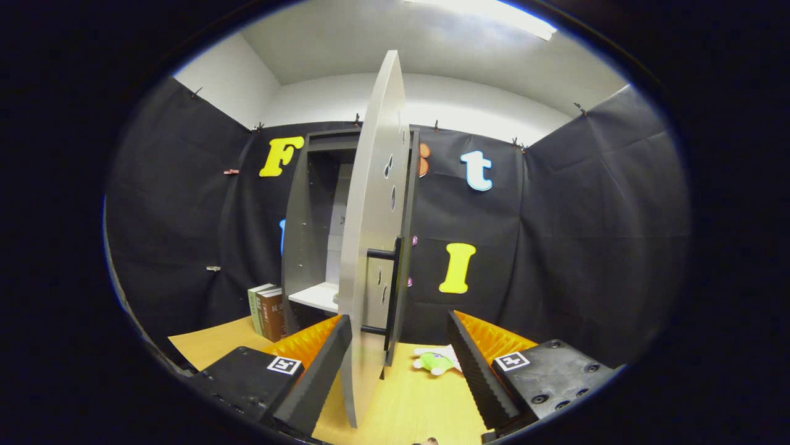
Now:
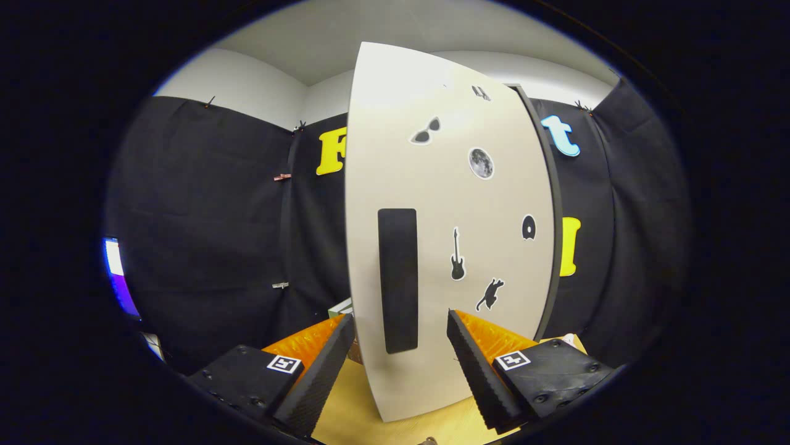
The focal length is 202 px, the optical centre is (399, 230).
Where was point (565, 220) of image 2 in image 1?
[457, 245]
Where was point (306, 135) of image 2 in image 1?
[260, 137]
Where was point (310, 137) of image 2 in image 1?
[262, 140]
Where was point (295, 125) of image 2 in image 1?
[254, 126]
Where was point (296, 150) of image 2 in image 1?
[248, 150]
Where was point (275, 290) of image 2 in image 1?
[208, 272]
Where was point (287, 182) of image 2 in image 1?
[234, 177]
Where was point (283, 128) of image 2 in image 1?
[244, 127]
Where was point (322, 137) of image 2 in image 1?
[272, 142]
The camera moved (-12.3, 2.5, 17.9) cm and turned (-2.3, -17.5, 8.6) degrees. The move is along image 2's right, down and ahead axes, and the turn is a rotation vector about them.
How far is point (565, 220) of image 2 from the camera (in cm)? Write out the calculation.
Match in image 1: (457, 245)
Lens distortion: too large to triangulate
Depth by eye ≈ 61.1 cm
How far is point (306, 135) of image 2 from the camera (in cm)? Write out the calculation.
Match in image 1: (260, 137)
Lens distortion: too large to triangulate
Depth by eye ≈ 96.1 cm
